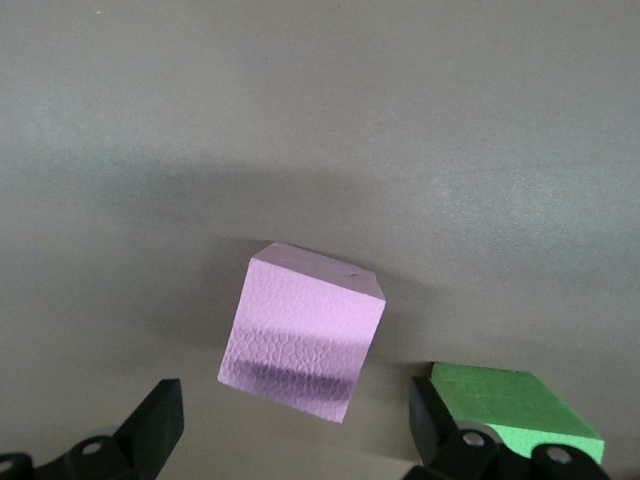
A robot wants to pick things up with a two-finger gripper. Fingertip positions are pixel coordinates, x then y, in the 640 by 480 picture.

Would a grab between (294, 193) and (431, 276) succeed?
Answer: No

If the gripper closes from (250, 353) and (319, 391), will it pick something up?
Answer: No

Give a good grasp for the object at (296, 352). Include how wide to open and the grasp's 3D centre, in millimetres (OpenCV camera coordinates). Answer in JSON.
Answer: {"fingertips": [[230, 295], [383, 345]], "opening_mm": 82, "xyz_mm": [-8, 40, 196]}

